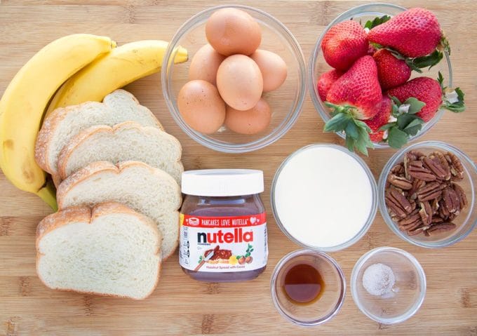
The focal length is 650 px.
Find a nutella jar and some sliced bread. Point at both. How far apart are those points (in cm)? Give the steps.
Nutella jar: at (222, 225), depth ≈ 60.0 cm
Sliced bread: at (85, 119), depth ≈ 61.9 cm
Gap in the image plane ≈ 16.5 cm
Depth gap = 61.9 - 60.0 = 1.9 cm
Straight-line distance = √(gap in the image plane² + depth gap²) = √(16.5² + 1.9²) = 16.6 cm
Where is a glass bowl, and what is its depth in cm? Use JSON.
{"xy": [275, 99], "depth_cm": 65.3}
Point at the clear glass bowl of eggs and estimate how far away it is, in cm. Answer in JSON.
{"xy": [234, 79], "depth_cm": 56.5}
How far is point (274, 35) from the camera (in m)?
0.651
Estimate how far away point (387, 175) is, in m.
0.650
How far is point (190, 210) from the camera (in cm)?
61.2
